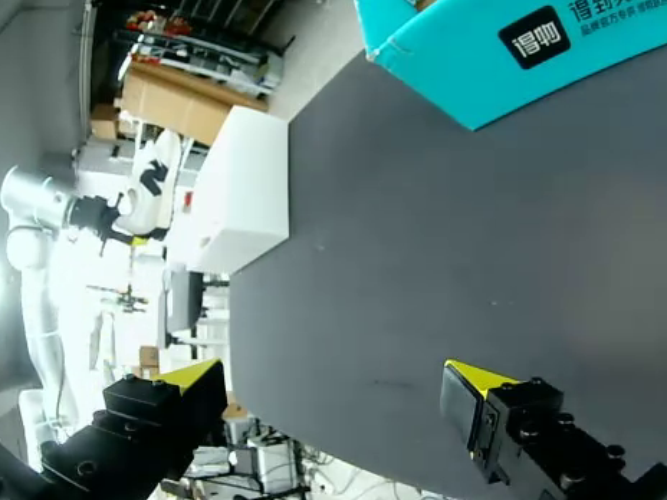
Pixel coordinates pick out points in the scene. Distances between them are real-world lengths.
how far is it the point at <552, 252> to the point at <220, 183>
Around 703 millimetres.
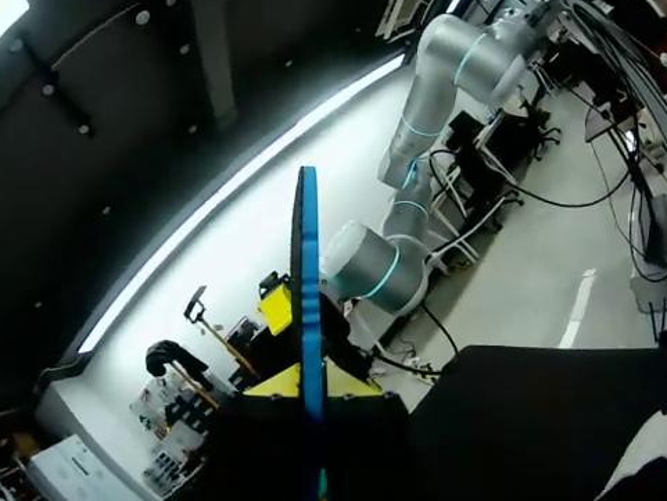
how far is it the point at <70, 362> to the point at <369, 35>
Around 6252 millimetres.
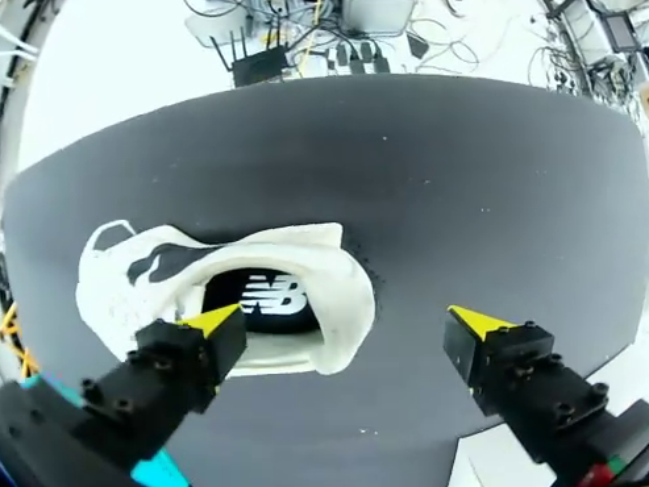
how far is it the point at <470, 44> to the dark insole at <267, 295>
Around 1323 millimetres.
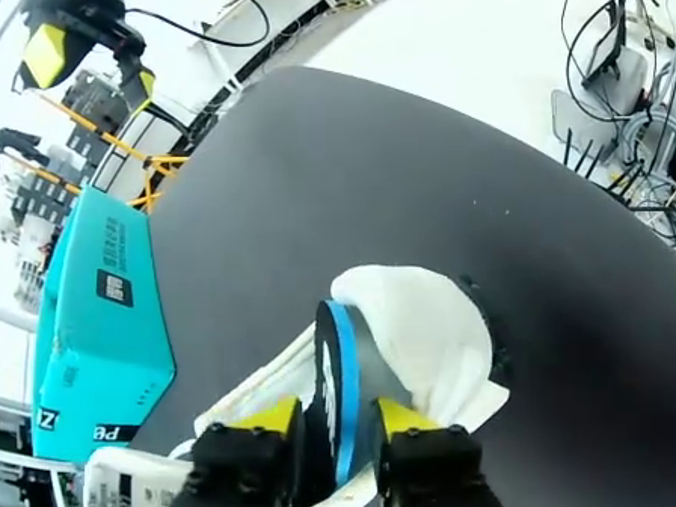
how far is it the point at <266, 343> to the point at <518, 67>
Around 1594 millimetres.
